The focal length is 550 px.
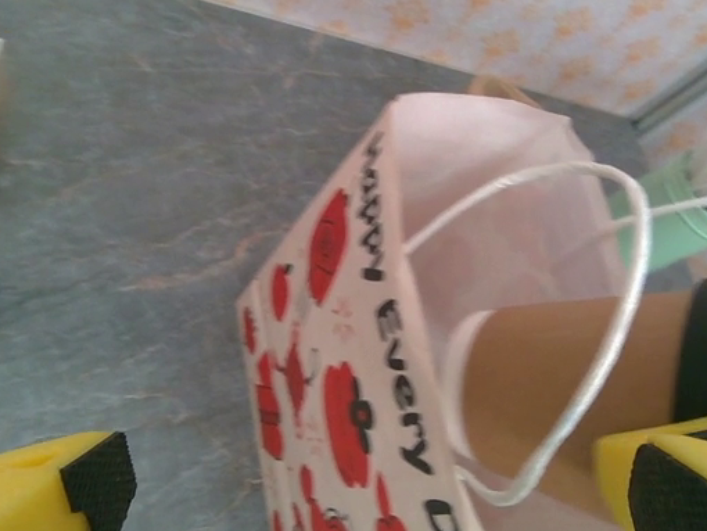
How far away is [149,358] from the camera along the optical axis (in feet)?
1.297

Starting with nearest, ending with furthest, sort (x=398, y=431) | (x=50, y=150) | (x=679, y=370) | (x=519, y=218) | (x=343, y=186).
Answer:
1. (x=679, y=370)
2. (x=398, y=431)
3. (x=343, y=186)
4. (x=519, y=218)
5. (x=50, y=150)

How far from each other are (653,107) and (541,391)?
33.67 inches

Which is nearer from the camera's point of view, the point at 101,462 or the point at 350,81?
the point at 101,462

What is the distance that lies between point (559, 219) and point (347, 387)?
0.153 metres

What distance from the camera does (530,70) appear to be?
0.754m

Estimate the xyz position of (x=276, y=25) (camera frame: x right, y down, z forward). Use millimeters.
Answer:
(-83, -259, 585)

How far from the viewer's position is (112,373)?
381 mm

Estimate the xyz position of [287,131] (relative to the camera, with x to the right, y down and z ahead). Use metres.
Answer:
(-0.064, -0.132, 0.534)

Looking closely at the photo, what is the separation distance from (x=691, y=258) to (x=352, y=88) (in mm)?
599

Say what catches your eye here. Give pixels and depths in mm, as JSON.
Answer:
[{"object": "bag", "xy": [355, 423], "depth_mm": 237}]

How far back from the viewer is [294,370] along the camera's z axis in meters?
0.312

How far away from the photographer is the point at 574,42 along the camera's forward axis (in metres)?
0.717

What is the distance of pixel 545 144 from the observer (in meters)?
0.283

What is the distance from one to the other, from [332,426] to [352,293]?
7.2 centimetres

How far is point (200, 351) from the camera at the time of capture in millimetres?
413

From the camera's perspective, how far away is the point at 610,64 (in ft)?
2.512

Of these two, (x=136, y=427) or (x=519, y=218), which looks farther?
(x=136, y=427)
